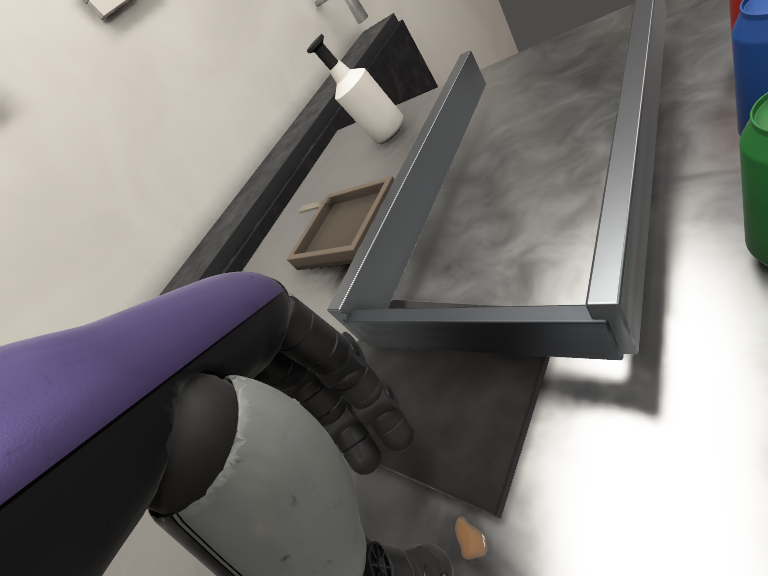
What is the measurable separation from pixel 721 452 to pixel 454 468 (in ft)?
0.51

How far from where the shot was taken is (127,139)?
2.693 ft

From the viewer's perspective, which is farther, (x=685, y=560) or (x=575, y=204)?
(x=575, y=204)

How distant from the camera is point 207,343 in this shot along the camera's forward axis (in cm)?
13.3

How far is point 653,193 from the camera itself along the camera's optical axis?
0.36 metres

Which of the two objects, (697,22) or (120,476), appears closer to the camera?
(120,476)

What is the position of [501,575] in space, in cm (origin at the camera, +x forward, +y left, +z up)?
(25.1, -7.0, -17.2)

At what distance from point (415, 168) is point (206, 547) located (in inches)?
16.35

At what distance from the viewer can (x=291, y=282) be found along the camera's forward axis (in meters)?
0.63

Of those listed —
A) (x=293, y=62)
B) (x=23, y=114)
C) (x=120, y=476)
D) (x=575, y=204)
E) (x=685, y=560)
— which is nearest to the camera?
(x=120, y=476)

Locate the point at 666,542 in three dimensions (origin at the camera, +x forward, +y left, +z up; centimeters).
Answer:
(22.0, -14.8, -13.3)

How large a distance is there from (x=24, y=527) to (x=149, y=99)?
98.5cm

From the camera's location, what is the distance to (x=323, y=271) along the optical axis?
598 millimetres

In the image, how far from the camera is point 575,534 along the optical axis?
243 mm

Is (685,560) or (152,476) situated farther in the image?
(685,560)

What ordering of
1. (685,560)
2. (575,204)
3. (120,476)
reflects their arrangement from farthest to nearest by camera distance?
(575,204) → (685,560) → (120,476)

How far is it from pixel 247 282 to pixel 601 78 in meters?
0.53

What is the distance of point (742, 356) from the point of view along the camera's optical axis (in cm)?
25.2

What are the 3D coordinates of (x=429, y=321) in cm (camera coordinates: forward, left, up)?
(32.1, -3.5, -2.6)

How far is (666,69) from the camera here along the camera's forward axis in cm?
45.3

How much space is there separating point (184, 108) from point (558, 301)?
89.9 cm

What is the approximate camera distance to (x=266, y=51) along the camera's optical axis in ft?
3.53

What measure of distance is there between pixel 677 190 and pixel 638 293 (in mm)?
145
